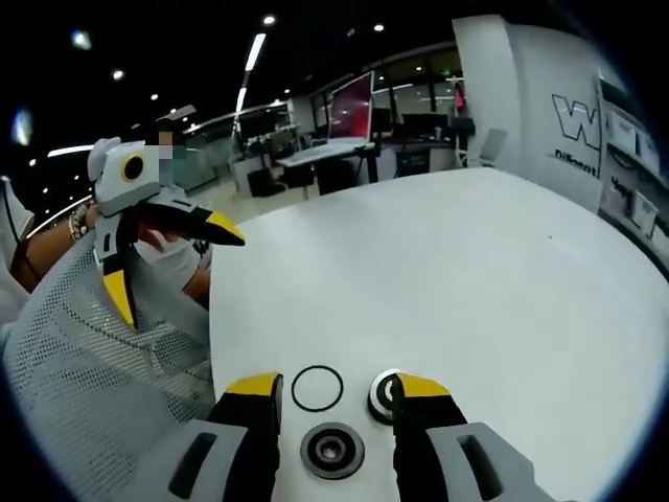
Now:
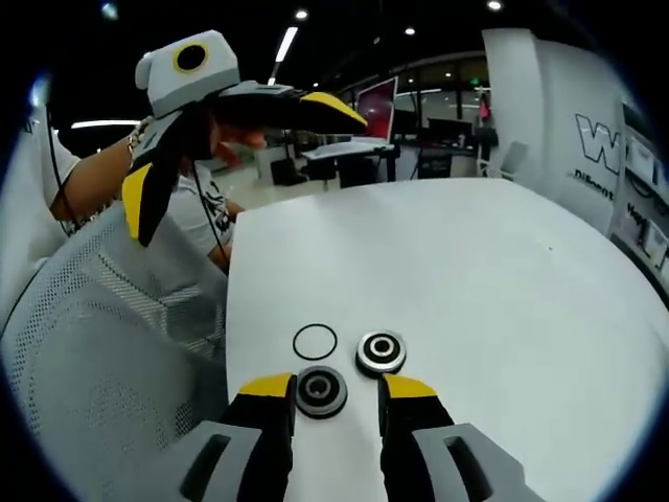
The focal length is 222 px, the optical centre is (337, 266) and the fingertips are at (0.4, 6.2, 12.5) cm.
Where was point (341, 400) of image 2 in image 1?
[358, 460]
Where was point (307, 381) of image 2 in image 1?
[317, 443]
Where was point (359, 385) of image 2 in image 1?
[376, 438]
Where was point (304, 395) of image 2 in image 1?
[315, 459]
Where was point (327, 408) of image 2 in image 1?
[343, 472]
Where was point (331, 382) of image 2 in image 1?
[345, 442]
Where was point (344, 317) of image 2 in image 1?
[344, 344]
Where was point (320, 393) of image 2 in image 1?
[333, 457]
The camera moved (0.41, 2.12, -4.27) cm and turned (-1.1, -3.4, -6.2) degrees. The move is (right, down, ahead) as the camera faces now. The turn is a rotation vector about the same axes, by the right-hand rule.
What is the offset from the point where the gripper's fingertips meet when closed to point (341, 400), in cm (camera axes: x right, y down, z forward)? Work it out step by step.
In image 1: (358, 460)
Lens distortion: too large to triangulate
Depth by eye ~ 14.3 cm
Right of the camera ~ 0.3 cm
Down from the camera ~ 9.9 cm
From the fingertips = (right, down, depth) - fingertips = (0.3, 9.9, 14.3) - (0.4, 6.2, 12.5) = (-0.1, 3.7, 1.8) cm
Between the fingers? no
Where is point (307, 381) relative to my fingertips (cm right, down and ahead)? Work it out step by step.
In image 1: (317, 443)
Lens distortion: too large to triangulate
Depth by eye ~ 15.4 cm
Right of the camera ~ -2.3 cm
Down from the camera ~ 8.9 cm
From the fingertips = (right, down, depth) - fingertips = (-2.3, 8.9, 15.4) - (0.4, 6.2, 12.5) = (-2.7, 2.7, 2.9) cm
Between the fingers? no
